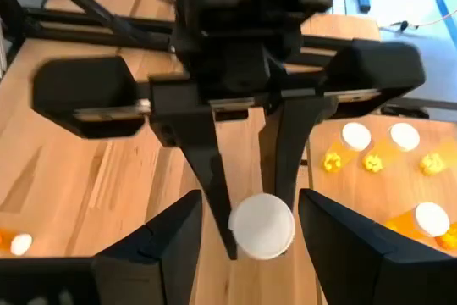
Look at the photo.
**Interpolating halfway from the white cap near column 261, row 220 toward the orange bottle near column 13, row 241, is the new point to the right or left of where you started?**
left

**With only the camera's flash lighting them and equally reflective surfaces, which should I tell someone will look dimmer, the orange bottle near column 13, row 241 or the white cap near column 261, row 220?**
the orange bottle

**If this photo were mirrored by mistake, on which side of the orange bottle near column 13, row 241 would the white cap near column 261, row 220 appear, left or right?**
left

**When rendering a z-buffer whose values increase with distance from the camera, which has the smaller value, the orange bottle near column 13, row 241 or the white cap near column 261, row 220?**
the white cap

